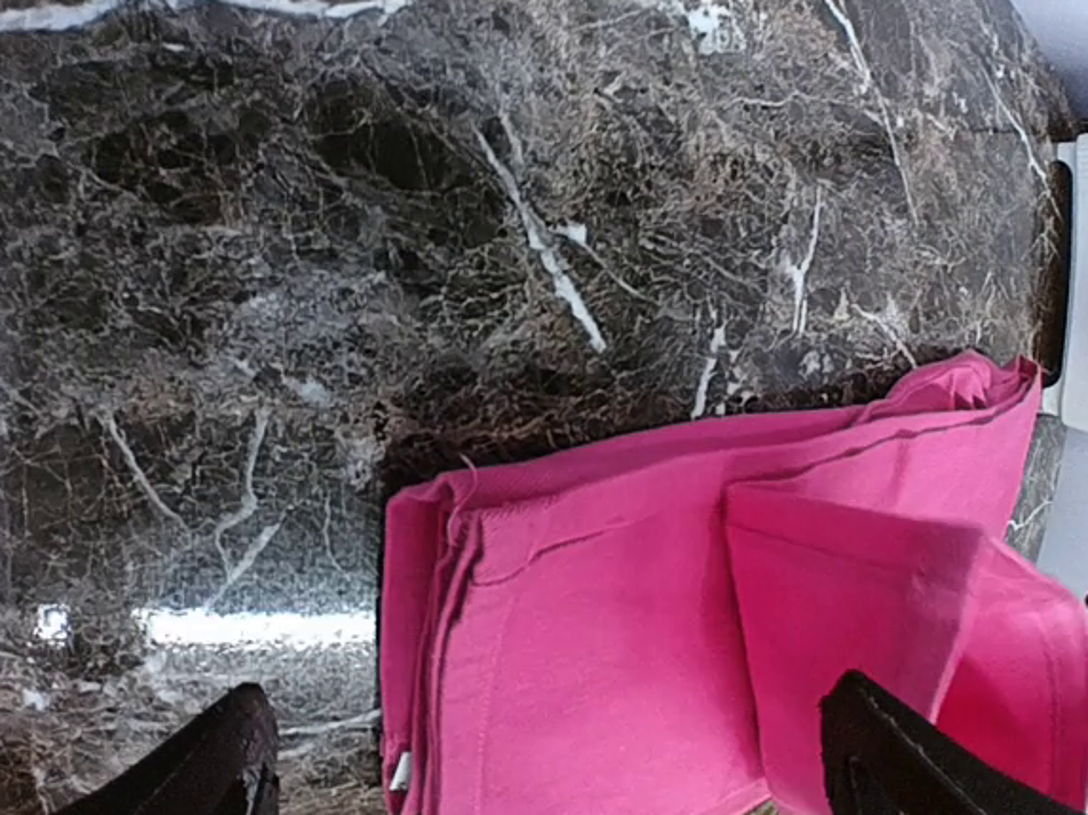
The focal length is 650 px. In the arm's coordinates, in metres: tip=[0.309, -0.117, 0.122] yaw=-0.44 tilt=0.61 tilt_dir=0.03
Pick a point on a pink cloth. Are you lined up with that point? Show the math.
Pink cloth: pixel (625, 618)
Going straight down, the gripper lands at: (350, 514)
Error right in the picture ≈ 0.082 m
Error up in the picture ≈ -0.047 m
Picture right, in the arm's axes = (cos(yaw), sin(yaw)) = (cos(-0.44), sin(-0.44)) = (0.905, -0.426)
Picture up, in the arm's axes = (-sin(yaw), cos(yaw)) = (0.426, 0.905)
Move = error right × picture right + error up × picture up = 0.082 × (0.905, -0.426) + (-0.047) × (0.426, 0.905) = (0.054, -0.077) m
New position = tip + move = (0.309, -0.117) + (0.054, -0.077) = (0.363, -0.194) m
Distance to move = √(0.054² + (-0.077)²) = 0.094 m
Lined up (within 0.02 m)? 0.094 ≥ 0.02, so no
